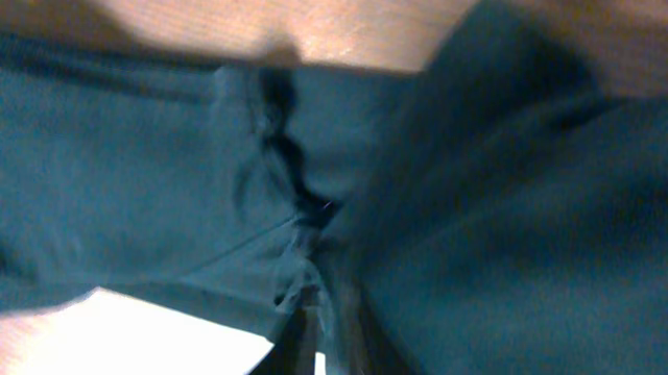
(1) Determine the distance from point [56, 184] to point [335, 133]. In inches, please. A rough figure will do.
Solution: Looks like 5 inches.
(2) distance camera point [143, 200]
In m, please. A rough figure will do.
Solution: Its depth is about 0.14 metres.
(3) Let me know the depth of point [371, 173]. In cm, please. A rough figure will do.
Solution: Roughly 15 centimetres from the viewpoint.
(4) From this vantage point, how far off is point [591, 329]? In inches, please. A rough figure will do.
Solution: Estimated at 6 inches.
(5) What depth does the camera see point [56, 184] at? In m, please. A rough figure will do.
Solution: Approximately 0.15 metres.
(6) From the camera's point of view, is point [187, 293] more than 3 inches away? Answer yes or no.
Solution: Yes.
